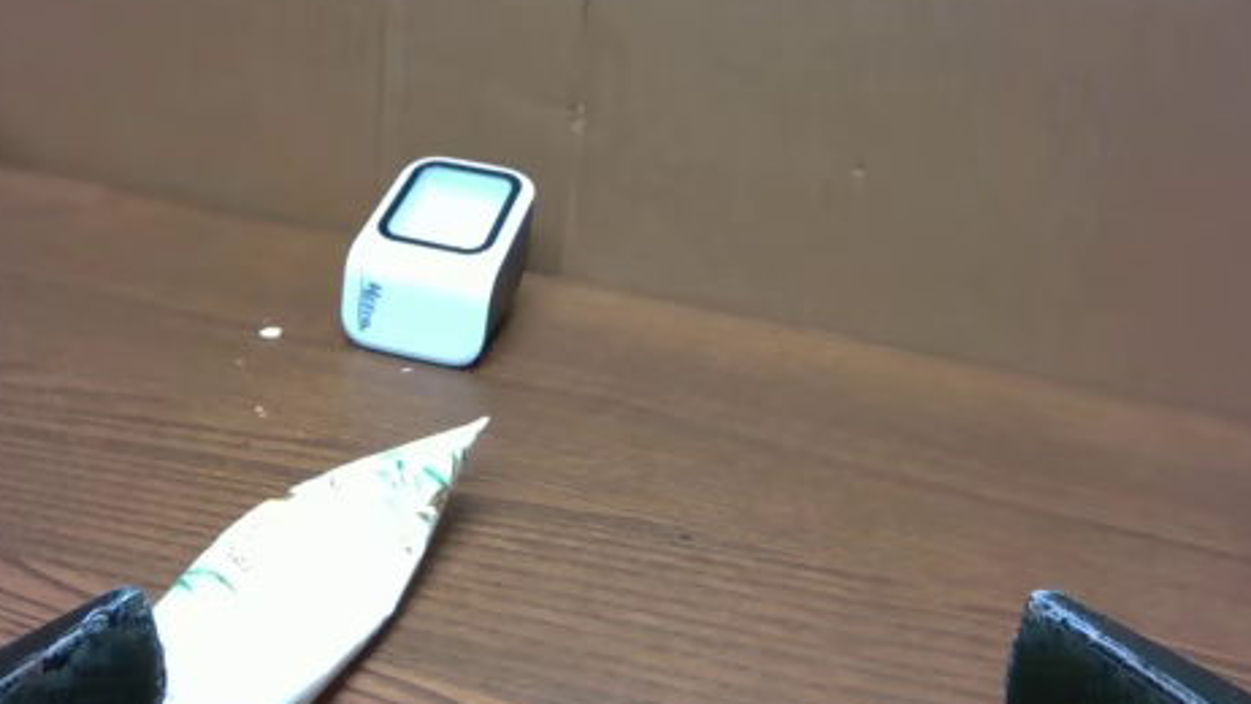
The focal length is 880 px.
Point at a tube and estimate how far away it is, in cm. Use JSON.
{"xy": [282, 599], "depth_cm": 29.4}
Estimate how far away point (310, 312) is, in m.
0.561
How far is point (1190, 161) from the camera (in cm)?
53.7
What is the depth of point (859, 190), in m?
0.592
